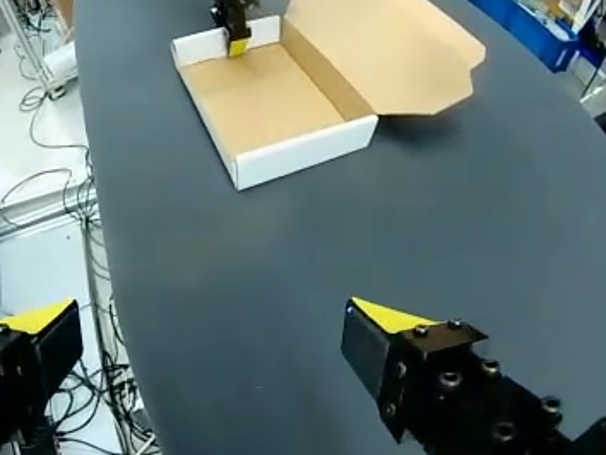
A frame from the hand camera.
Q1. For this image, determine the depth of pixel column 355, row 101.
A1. ~334 millimeters

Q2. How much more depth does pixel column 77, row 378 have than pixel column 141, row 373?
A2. ~536 millimeters

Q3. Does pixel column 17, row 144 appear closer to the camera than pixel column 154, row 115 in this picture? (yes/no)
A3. No

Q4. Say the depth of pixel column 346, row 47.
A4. ~352 millimeters

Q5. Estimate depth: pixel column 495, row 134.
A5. ~380 millimeters

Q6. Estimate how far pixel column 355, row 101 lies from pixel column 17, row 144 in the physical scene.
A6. ~1555 millimeters

